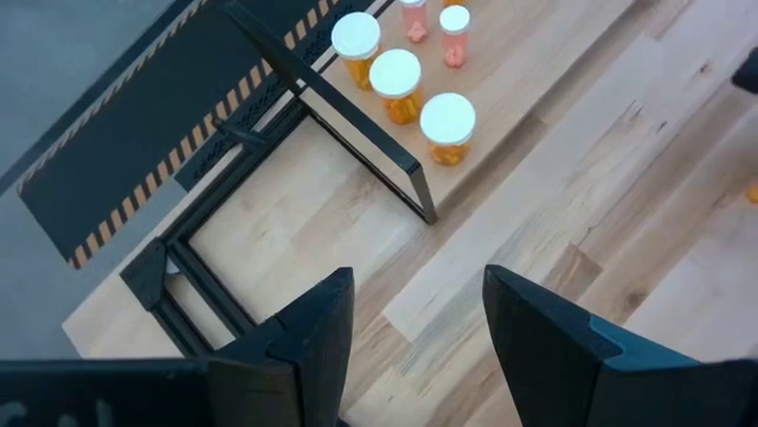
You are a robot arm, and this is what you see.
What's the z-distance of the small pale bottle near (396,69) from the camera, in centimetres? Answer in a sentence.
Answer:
The distance from the camera to the small pale bottle near (396,69) is 33.4cm.
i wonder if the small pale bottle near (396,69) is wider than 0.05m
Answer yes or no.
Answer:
No.
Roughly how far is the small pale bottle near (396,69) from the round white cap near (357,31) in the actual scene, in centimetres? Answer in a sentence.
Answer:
Taking depth into account, the small pale bottle near (396,69) and the round white cap near (357,31) are 5.5cm apart.
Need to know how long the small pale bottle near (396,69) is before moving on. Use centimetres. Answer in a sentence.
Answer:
At its longest, the small pale bottle near (396,69) measures roughly 7.0cm.
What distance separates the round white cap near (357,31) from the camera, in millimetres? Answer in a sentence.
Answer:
The camera is separated from the round white cap near (357,31) by 347mm.
